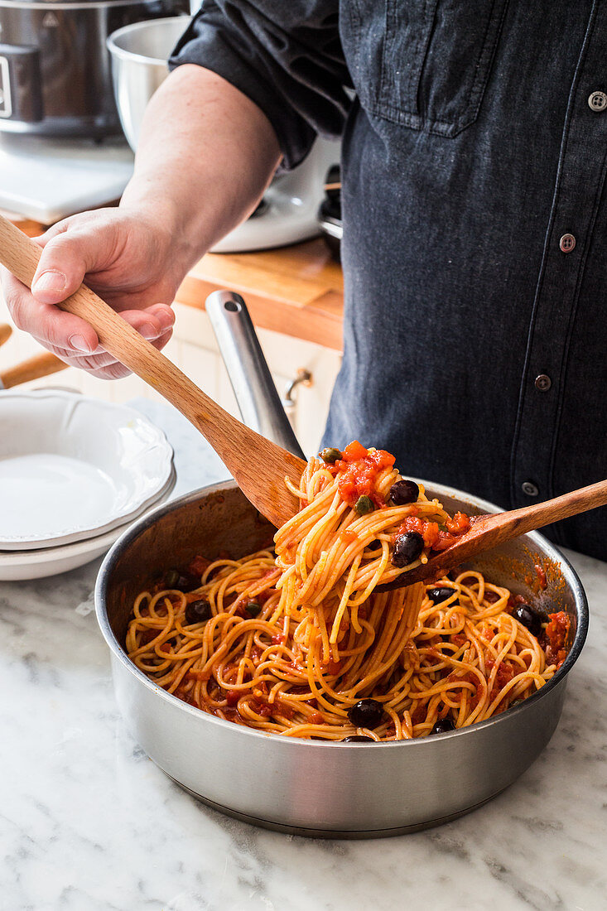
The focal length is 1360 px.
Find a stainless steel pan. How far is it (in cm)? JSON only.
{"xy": [318, 765], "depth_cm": 70.2}
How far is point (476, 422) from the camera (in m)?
1.02
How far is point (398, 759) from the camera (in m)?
0.70
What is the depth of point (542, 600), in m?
0.90
